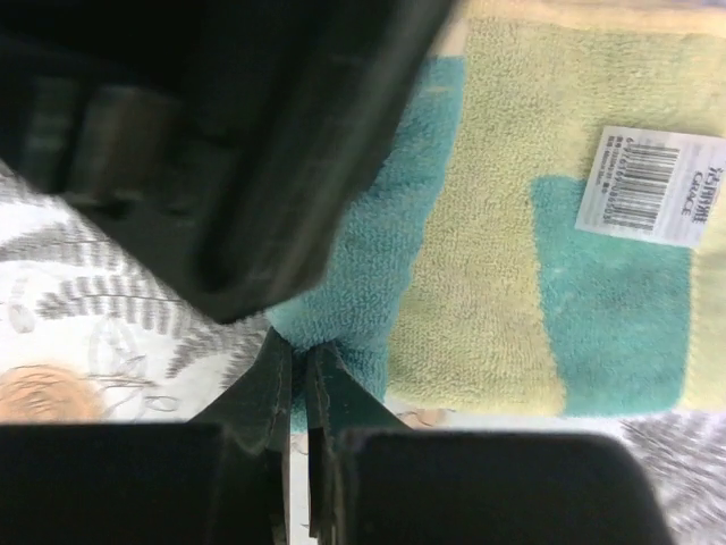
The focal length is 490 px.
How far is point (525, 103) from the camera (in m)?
0.141
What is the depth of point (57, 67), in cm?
3.1
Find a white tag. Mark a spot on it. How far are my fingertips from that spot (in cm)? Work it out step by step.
Where the fingertips would meet: at (301, 335), depth ≈ 14.9 cm
White tag: at (655, 181), depth ≈ 14.4 cm
Forward = object depth - fingertip depth = 14.4 - 14.9 = -0.5 cm
Right of the fingertips ≈ 10.5 cm
Down from the fingertips ≈ -4.6 cm
Straight-line distance = √(forward² + right² + down²) = √((-0.5)² + 10.5² + (-4.6)²) = 11.5 cm
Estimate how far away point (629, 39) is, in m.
0.138
